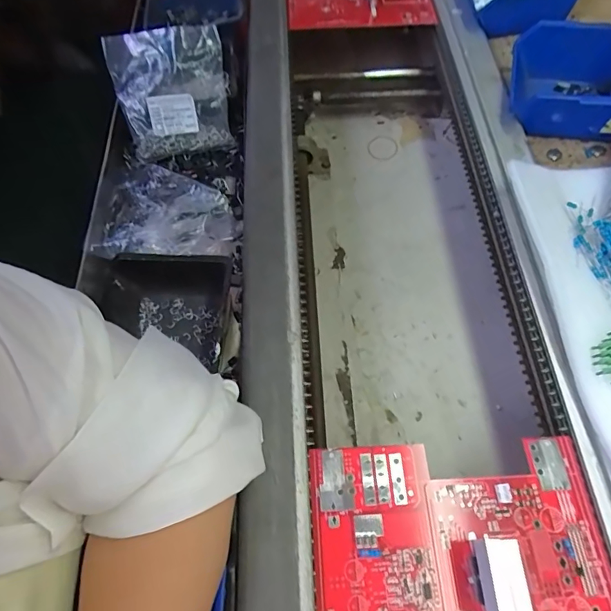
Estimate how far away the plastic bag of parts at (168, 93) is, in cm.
50.7
